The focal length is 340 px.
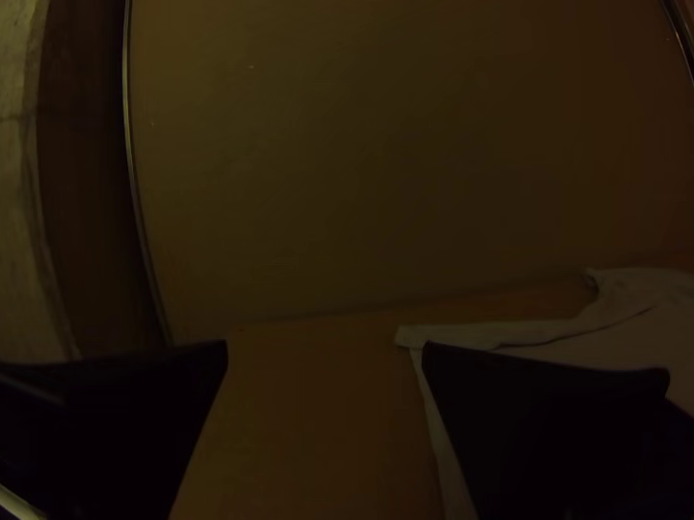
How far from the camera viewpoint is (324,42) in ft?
1.633

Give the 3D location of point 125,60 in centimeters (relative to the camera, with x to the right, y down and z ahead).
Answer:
(-42.6, -40.0, 45.8)

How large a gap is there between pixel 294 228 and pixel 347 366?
0.914 ft

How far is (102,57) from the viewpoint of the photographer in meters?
0.431

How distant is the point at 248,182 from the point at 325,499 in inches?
19.69

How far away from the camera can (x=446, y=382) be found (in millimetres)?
85

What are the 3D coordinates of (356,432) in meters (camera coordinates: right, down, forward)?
(0.010, 0.148, 0.259)

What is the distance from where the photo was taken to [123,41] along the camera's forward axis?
43.8cm

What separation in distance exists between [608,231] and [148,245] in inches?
37.20

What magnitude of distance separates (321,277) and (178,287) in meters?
0.287

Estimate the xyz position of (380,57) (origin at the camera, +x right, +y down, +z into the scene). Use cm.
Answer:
(6.3, -35.4, 50.2)

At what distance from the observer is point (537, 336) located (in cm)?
35.9

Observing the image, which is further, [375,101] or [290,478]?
[375,101]

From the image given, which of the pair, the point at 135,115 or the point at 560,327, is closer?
the point at 560,327

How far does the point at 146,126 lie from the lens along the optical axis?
0.524 metres

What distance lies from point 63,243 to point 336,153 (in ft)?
1.581

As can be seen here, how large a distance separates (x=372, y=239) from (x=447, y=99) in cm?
28.3

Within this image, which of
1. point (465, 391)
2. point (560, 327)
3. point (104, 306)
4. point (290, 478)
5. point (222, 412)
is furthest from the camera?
point (104, 306)

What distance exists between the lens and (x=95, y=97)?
0.437 meters

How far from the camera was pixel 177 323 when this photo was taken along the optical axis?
616 mm

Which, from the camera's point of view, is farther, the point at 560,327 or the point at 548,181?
the point at 548,181

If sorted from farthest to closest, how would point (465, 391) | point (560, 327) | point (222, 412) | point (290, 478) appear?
point (560, 327) → point (222, 412) → point (290, 478) → point (465, 391)

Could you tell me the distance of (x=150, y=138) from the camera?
1.742ft
